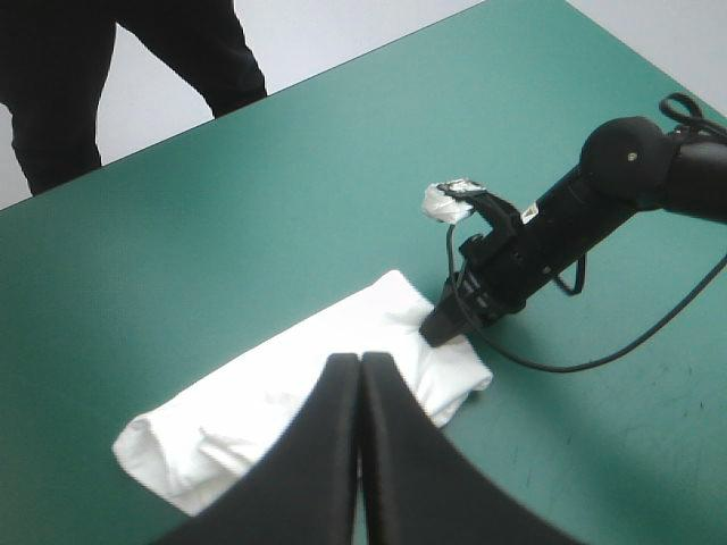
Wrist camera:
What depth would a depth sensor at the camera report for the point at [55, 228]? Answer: 591 millimetres
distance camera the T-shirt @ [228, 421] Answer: 482 millimetres
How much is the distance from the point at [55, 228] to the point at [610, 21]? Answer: 2099 millimetres
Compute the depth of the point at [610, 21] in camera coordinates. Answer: 2082 millimetres
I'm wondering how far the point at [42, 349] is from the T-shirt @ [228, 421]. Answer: 192 millimetres
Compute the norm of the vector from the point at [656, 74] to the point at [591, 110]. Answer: 120 millimetres
